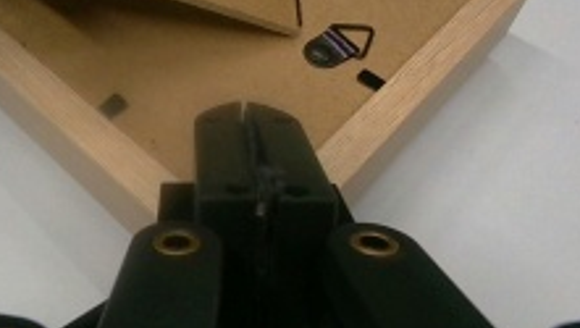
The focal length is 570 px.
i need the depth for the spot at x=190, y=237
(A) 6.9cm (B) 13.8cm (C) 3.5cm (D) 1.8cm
(A)

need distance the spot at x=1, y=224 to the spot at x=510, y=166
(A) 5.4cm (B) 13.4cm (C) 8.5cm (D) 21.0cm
(B)

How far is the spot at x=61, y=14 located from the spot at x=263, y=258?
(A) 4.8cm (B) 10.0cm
(B)

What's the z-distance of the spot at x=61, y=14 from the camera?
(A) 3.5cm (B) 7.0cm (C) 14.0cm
(C)

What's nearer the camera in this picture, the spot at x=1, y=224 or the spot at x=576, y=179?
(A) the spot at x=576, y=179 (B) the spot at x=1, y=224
(B)

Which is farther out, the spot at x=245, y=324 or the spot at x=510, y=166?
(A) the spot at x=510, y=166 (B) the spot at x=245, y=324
(A)

